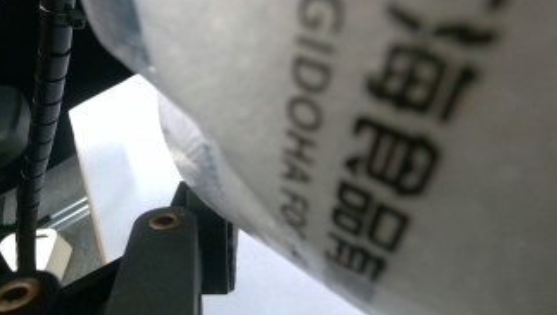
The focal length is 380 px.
### Figure out the depth difference between the spot at (x=83, y=135) and the closer white plastic packet at (x=447, y=135)
Measure in cm. Round it. Just the number.
30

### How far off is the spot at (x=230, y=233) from whoever took this picture, in cm? Round it. Just the number.
10

### Which is closest to the camera between the spot at (x=6, y=240) and the spot at (x=149, y=183)?
spot at (x=149, y=183)

### nearer the camera? the spot at (x=292, y=302) or the spot at (x=154, y=179)
spot at (x=292, y=302)

### Is the spot at (x=152, y=198) more distant from the camera than 10 centimeters? Yes or no?
Yes

### Measure how far the spot at (x=152, y=198) and the white plastic packet at (x=447, y=135) are from each other. Measure in cm. Round it. Just the number.
26

